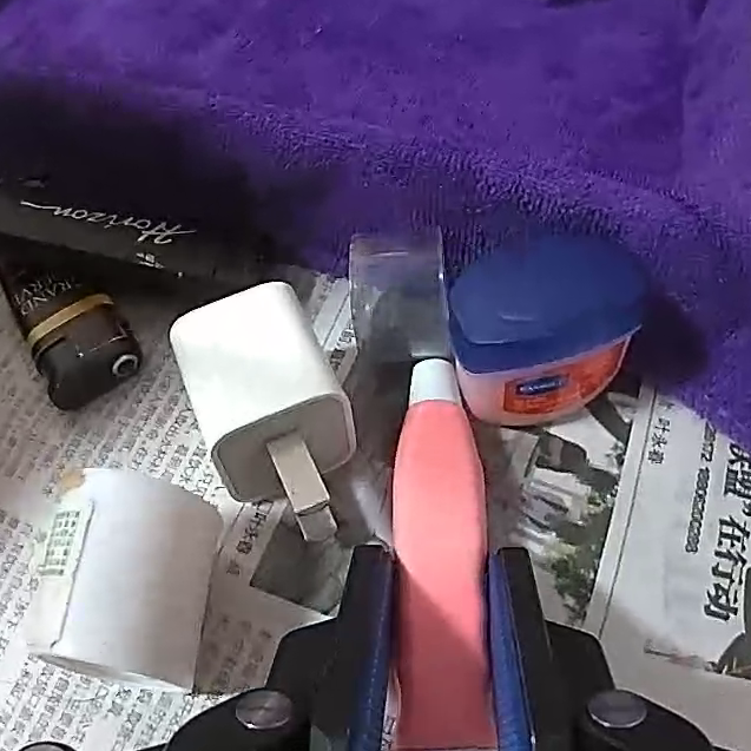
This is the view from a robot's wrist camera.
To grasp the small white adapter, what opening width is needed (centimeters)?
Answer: 2.5
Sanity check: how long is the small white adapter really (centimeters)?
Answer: 4.7
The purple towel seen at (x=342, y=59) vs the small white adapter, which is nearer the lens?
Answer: small white adapter
